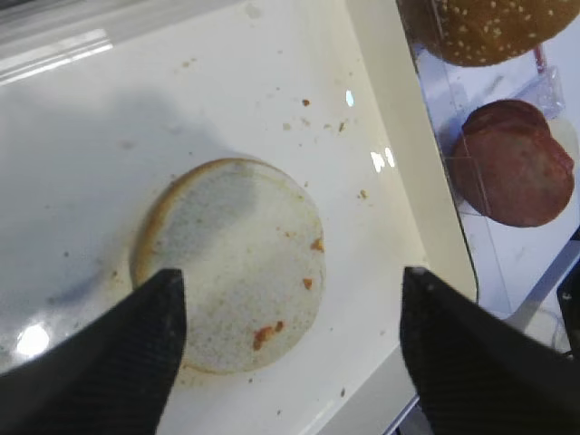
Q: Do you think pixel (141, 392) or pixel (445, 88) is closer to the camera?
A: Pixel (141, 392)
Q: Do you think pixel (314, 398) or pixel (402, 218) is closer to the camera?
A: Pixel (314, 398)
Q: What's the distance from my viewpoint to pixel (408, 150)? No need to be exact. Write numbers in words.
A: Twenty-five centimetres
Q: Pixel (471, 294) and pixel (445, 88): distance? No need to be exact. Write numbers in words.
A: Thirteen centimetres
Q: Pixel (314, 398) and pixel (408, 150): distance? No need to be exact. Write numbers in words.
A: Fourteen centimetres
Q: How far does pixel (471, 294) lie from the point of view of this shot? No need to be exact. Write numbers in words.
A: Twenty-seven centimetres
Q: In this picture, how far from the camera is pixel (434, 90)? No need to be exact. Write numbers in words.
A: Twenty-four centimetres
